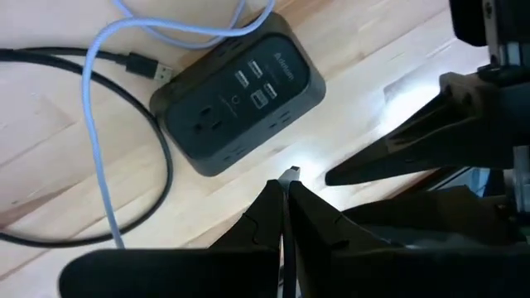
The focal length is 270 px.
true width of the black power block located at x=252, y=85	11.3 cm
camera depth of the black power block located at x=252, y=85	18.9 cm
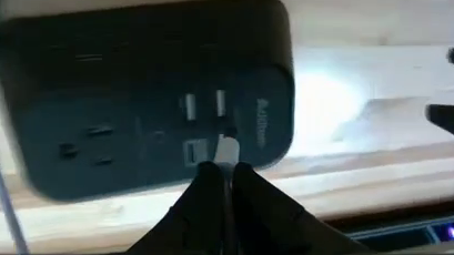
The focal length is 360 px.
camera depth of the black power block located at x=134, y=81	14.1 cm
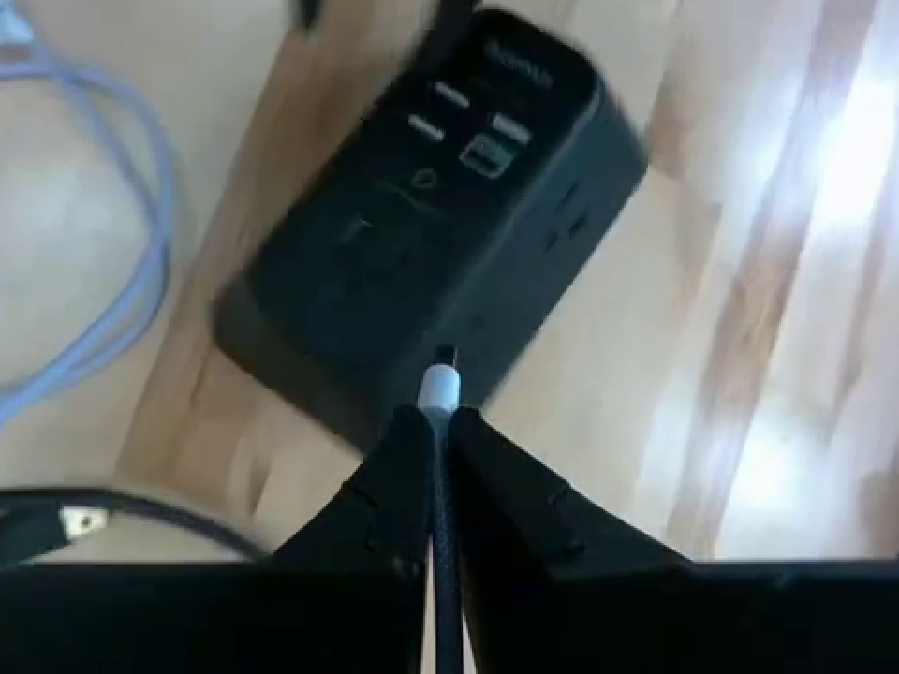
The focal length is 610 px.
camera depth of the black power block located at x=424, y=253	15.6 cm
